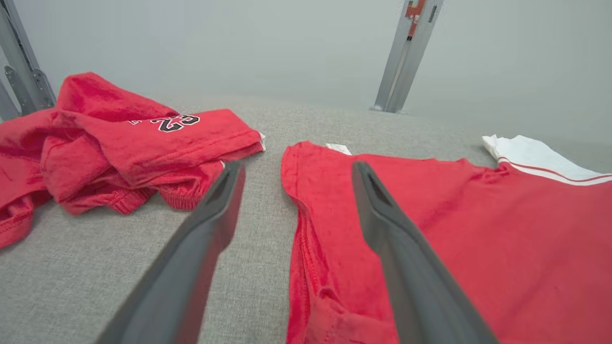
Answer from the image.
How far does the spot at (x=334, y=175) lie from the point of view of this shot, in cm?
26.9
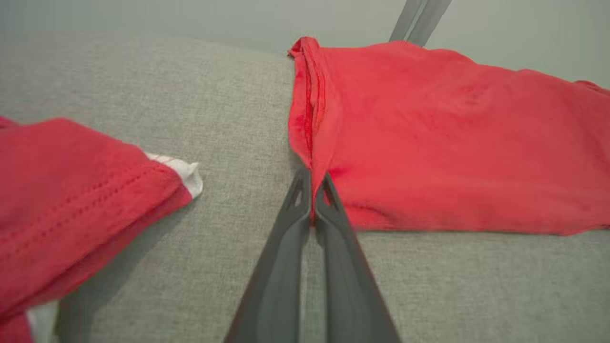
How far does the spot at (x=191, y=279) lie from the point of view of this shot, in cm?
10.7
